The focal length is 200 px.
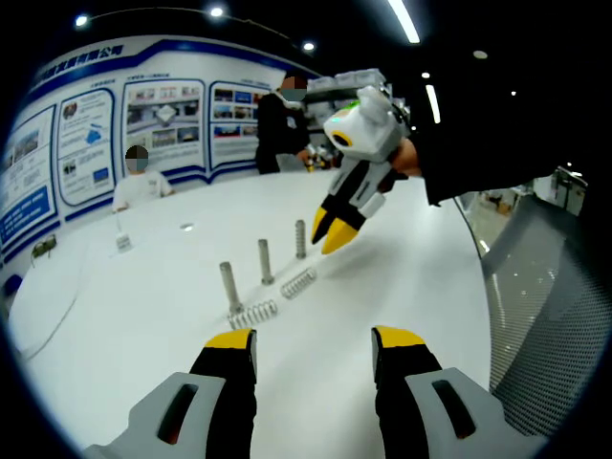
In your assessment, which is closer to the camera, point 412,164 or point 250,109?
point 412,164

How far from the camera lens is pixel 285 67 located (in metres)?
2.27

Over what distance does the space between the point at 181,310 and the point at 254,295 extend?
0.09m

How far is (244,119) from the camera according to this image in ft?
7.01

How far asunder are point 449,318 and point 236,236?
0.38 meters

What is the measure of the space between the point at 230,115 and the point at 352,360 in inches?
101.73

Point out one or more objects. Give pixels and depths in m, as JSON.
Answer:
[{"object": "pins", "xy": [230, 288], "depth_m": 0.186}]

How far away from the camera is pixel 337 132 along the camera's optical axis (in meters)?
0.20

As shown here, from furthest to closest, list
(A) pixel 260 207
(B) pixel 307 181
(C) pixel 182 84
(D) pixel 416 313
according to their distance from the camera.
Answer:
(C) pixel 182 84
(B) pixel 307 181
(A) pixel 260 207
(D) pixel 416 313

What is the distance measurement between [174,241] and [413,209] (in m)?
0.65

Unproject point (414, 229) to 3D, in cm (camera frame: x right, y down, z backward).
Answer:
(23.7, -1.4, -42.0)

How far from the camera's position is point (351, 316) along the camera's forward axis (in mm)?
198

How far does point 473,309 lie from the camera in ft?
0.59

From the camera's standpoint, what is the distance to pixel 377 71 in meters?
1.70

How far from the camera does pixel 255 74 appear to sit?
1979mm

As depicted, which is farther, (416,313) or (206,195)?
(206,195)

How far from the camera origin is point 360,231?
40.2cm

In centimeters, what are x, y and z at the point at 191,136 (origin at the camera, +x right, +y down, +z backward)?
(-126.5, -105.3, -170.2)
